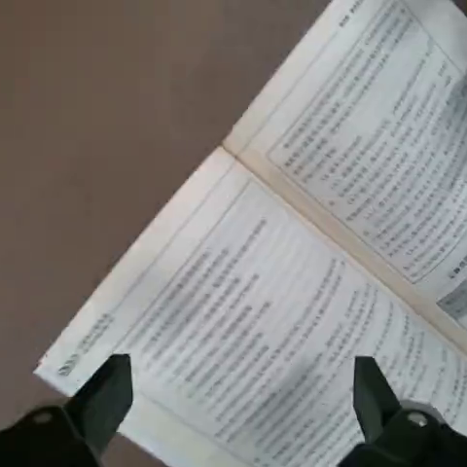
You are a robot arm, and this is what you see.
Q1. Is the book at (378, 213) on the gripper's line, within 0.05 m?
A1. No.

Q2. Would the book remain out ahead of the end effector after it moves 0.05 m forward?
A2. Yes.

